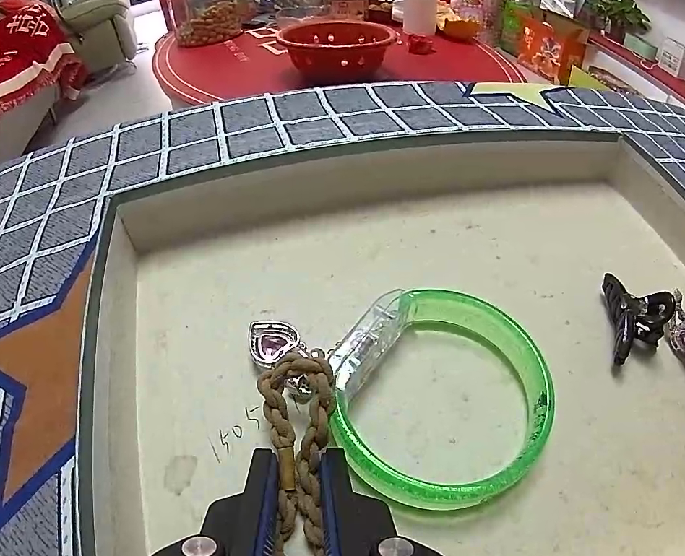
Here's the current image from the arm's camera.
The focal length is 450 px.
Looking through the camera, the spot at (614, 29) is about 170.6 centimeters away.
The photo places the cream tray located at (441, 201) at a depth of 22.1 centimeters.
From where the picture was taken, the heart pendant located at (273, 344) is about 14.9 centimeters away.
In this image, the depth of the spot at (648, 489) is roughly 11.7 centimeters.
How much farther the round red table located at (230, 70) is than the spot at (498, 429) from the camera: 57.8 centimeters.
The spot at (474, 140) is at a depth of 21.3 centimeters.
